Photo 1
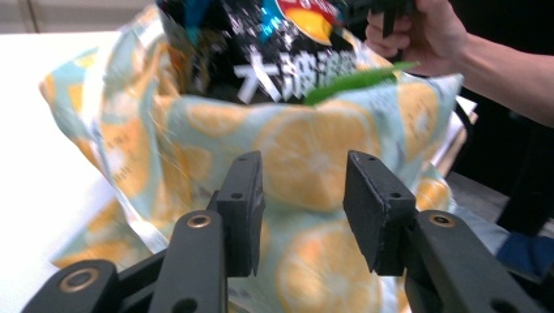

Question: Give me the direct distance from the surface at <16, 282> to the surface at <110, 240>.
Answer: 5.2 cm

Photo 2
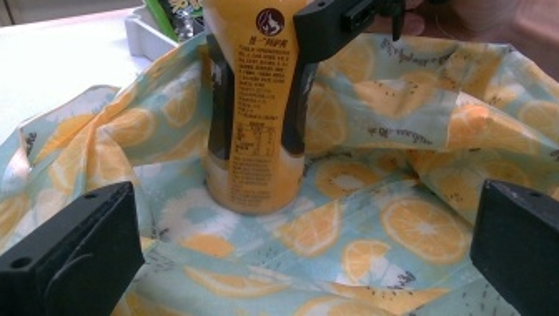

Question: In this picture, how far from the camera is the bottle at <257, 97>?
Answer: 17.3 cm

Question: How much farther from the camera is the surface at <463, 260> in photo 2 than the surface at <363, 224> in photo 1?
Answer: 12.0 cm

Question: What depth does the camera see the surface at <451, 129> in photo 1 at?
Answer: 44.7 cm

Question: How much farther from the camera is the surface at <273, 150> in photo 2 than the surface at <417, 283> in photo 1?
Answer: 12.5 cm

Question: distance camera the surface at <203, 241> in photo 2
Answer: 19.7 cm

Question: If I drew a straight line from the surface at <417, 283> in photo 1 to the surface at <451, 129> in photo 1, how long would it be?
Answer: 45.7 cm

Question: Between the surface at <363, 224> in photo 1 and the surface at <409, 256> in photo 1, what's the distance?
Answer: 1.6 cm

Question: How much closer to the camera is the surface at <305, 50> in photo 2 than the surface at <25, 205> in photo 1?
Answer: 3.3 cm

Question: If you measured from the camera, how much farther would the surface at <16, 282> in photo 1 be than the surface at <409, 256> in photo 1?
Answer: 9.0 cm

